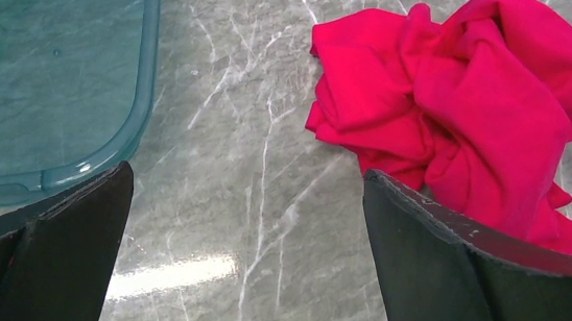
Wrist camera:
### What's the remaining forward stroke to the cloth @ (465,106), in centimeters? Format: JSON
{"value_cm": 13.5}

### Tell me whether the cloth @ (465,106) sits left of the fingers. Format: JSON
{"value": false}

